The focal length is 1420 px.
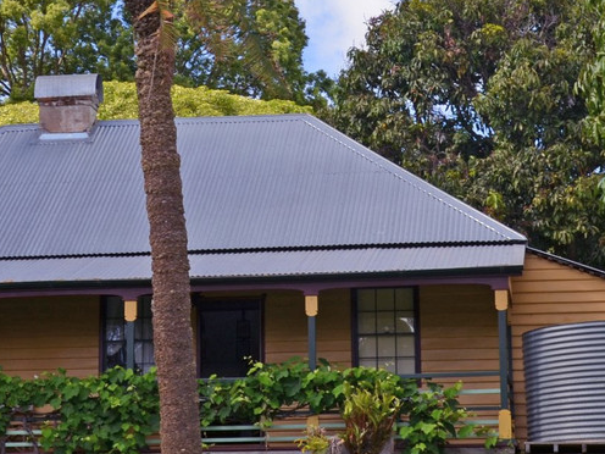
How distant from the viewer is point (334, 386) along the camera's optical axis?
19206 mm

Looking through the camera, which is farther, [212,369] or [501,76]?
[501,76]

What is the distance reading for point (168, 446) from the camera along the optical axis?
13810 mm

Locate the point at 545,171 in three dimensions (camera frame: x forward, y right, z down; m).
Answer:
(30.35, 5.24, -1.19)

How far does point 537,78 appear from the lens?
3132 centimetres

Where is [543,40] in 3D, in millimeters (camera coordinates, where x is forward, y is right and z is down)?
(33019, 5677, -4376)

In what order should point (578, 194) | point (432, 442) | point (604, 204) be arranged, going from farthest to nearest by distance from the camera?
point (578, 194) → point (432, 442) → point (604, 204)

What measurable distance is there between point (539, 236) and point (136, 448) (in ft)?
45.1

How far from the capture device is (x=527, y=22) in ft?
109

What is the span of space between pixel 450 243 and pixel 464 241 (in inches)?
7.8

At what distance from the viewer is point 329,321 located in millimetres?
21869

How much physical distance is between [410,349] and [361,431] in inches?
275

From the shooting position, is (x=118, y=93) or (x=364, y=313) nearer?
(x=364, y=313)

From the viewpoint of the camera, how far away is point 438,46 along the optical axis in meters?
33.4

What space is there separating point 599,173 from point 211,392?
12819 mm

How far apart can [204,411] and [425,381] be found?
3.15m

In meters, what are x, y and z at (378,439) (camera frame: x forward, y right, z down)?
(14.83, 0.79, 2.20)

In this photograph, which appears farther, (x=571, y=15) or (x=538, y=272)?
(x=571, y=15)

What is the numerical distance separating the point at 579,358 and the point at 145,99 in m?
7.72

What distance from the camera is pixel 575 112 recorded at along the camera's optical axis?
104ft

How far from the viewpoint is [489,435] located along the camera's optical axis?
1896 centimetres

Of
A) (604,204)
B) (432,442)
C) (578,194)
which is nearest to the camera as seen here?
(604,204)

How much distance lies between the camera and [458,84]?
33483 mm
